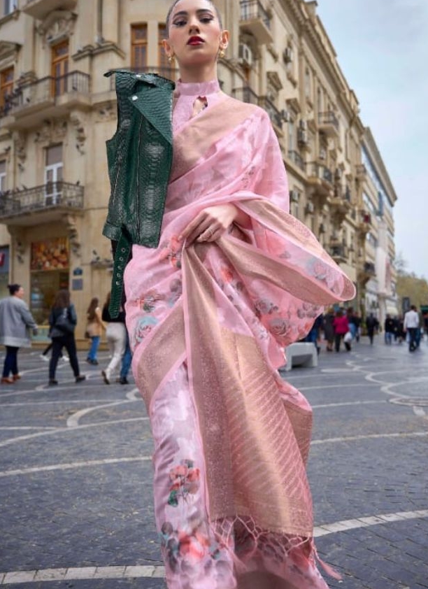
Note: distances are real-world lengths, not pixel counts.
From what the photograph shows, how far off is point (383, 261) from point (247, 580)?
5702 centimetres

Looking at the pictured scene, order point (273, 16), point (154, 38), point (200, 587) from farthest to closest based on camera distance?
point (273, 16)
point (154, 38)
point (200, 587)

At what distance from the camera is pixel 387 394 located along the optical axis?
8.14m

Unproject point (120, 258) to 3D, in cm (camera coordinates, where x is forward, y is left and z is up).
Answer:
(211, 33, 13)

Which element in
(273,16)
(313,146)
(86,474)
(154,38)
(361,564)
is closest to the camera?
(361,564)

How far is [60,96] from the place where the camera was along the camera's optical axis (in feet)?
74.2

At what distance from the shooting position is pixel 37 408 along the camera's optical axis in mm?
7371

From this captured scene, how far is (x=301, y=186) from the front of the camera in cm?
3487

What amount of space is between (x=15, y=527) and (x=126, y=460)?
1437 millimetres

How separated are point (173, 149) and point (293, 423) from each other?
993 mm

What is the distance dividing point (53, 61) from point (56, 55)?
0.98ft

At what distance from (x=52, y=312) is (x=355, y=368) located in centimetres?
675

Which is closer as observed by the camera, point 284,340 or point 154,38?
point 284,340

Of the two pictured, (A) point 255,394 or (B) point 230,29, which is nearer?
(A) point 255,394

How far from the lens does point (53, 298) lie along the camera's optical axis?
23.8 metres

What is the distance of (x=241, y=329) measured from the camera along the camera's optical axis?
6.02 ft

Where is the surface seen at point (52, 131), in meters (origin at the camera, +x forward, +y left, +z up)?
(24.00, 6.50, 6.59)

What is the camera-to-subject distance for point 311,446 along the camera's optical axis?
4.77 meters

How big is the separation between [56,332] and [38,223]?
15293mm

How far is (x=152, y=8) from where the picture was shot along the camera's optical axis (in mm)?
22651

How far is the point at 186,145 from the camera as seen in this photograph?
2.01 meters

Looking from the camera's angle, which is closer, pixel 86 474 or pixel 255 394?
pixel 255 394

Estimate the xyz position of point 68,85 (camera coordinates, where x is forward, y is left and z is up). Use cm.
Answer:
(2296, 564, 808)
